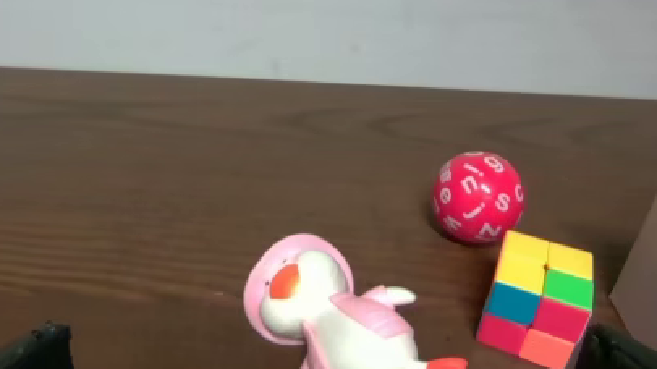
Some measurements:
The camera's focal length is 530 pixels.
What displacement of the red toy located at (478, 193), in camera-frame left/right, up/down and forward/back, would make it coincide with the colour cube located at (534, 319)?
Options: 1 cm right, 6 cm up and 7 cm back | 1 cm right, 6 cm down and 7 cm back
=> 1 cm right, 6 cm down and 7 cm back
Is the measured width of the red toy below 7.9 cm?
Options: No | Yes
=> Yes
